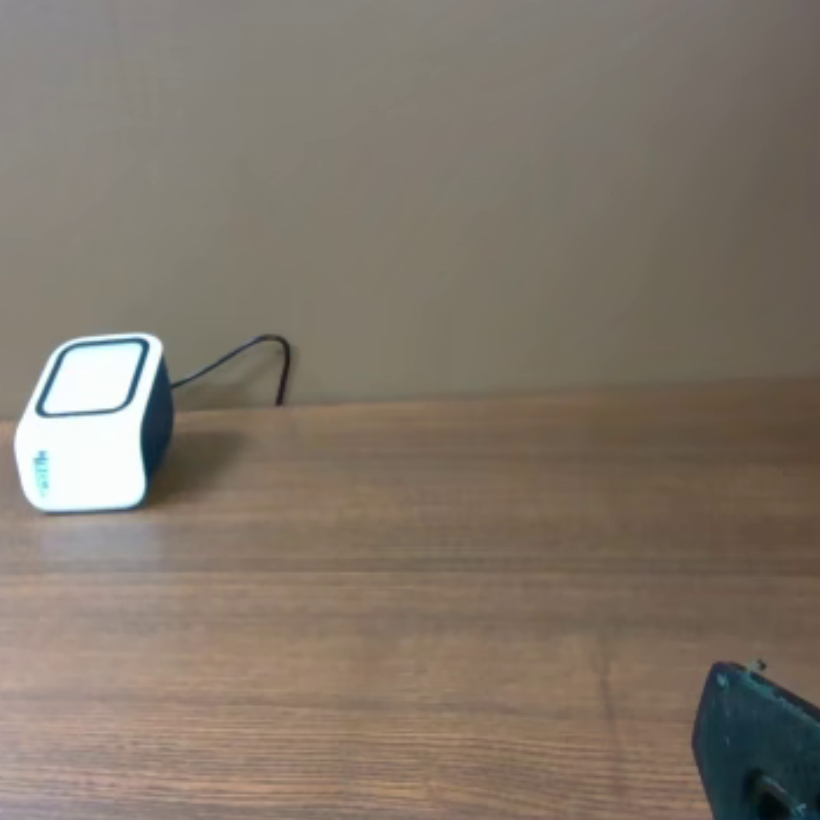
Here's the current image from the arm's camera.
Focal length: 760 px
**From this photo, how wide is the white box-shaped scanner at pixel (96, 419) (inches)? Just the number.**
4.0

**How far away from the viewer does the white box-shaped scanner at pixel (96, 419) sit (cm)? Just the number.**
50.1

